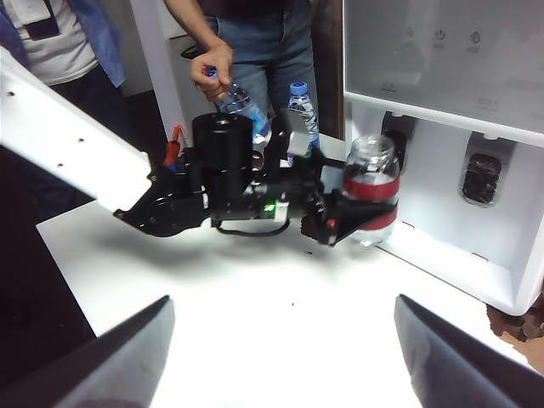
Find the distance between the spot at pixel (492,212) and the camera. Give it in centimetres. Approx. 43.9 cm.
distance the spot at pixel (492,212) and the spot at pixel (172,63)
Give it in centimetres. Approx. 183.9 cm.
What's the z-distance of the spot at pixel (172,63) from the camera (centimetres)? Approx. 195.0 cm.
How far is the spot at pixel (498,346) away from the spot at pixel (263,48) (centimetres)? Approx. 83.7 cm.
